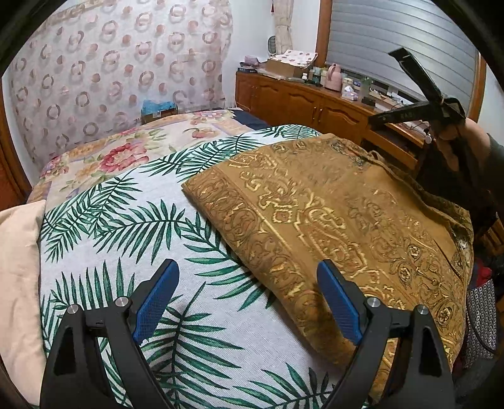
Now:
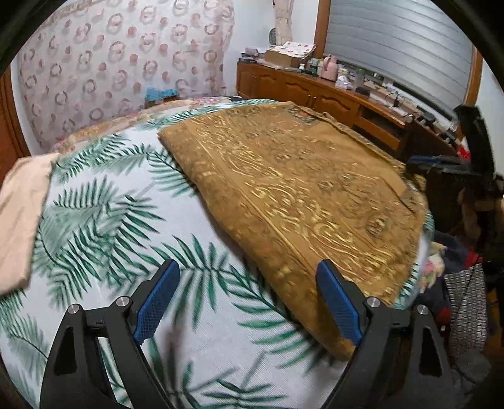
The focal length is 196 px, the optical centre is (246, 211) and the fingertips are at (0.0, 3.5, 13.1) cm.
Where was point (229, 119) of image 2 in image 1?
[279, 158]
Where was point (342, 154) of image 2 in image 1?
[403, 209]
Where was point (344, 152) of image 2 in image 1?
[402, 207]
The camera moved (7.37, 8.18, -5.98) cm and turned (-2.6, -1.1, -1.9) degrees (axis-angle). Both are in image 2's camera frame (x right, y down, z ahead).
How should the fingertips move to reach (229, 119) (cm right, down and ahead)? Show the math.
Match in image 1: (279, 158)
Lens distortion: small
Corrected for the turn = (279, 158) rotated by (2.6, 1.1, 1.9) degrees = (285, 149)
Parallax in x = 285 - 229 = 56 px
Pixels from centre = 285 - 246 = 39 px
Depth = (focal length * move right - pixels from centre * move ahead) / parallax = (196 * 7.37 - 39 * (-5.98)) / 56 = (1444.52 - (-233.22)) / 56 = 1677.74 / 56 = 30.0 cm
Right of the camera ~ -2.8 cm
Down from the camera ~ -15.4 cm
From the fingertips = (right, down, depth) - fingertips = (-2.8, -15.4, 30.0) - (0.0, 3.5, 13.1) = (-2.8, -18.9, 16.9) cm
If I closed now, would that point be between the fingertips? no
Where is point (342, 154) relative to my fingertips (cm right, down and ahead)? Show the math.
Match in image 1: (403, 209)
Lens distortion: too large to triangulate
Depth ~ 25.6 cm
Right of the camera ~ 14.2 cm
Down from the camera ~ -8.5 cm
From the fingertips = (right, down, depth) - fingertips = (14.2, -8.5, 25.6) - (0.0, 3.5, 13.1) = (14.2, -12.0, 12.5) cm
If I closed now, would that point be between the fingertips? no
